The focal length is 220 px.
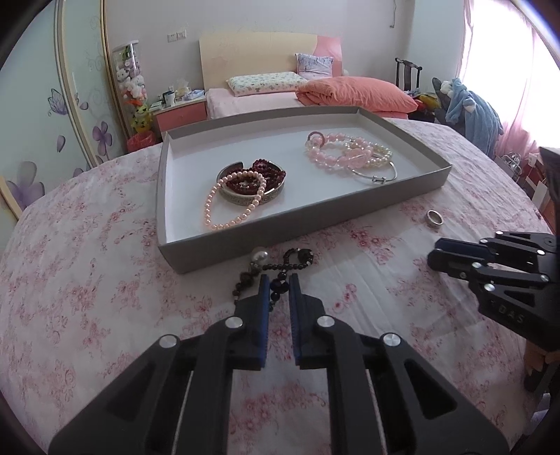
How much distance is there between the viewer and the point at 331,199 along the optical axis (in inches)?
5.76

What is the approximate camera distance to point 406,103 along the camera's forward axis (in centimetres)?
104.2

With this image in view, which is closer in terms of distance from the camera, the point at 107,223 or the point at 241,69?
the point at 107,223

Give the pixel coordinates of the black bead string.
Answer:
[283,268]

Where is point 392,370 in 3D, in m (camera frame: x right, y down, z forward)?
(0.036, 0.045, 0.050)

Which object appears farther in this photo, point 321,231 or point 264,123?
point 264,123

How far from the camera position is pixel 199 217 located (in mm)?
179

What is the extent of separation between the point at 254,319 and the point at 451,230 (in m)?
0.217

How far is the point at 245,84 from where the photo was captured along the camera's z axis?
1.416 meters

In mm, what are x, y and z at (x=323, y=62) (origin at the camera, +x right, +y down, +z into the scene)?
(444, -1677, 1659)

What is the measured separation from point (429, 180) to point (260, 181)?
18.4 cm

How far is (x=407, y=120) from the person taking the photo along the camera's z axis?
0.407 m

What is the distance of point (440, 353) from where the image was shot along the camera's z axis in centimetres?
9.9

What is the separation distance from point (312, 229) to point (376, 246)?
5.5cm

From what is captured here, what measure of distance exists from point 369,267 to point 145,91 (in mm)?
2233

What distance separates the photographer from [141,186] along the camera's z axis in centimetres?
21.8

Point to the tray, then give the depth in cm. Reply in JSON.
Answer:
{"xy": [244, 245], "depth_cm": 14.7}

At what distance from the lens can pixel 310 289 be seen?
139mm

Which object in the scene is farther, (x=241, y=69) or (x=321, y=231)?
(x=241, y=69)
